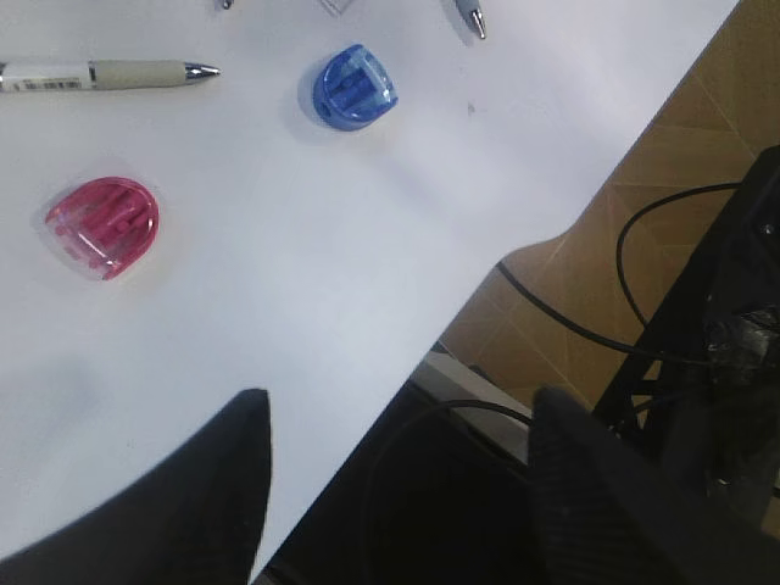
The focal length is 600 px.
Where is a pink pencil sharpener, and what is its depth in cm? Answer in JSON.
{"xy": [104, 224], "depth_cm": 25.4}
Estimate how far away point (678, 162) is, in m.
1.426
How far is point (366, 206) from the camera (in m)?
0.317
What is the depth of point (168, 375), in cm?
27.3
